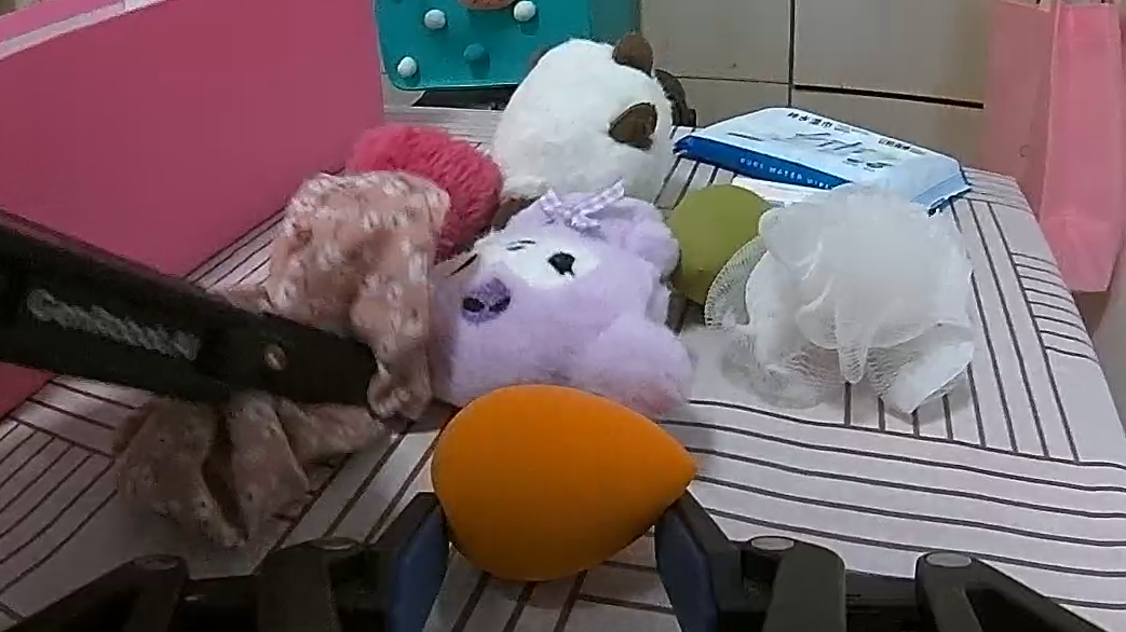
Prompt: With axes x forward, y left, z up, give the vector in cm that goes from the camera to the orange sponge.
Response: 12.9, 0.0, -2.4

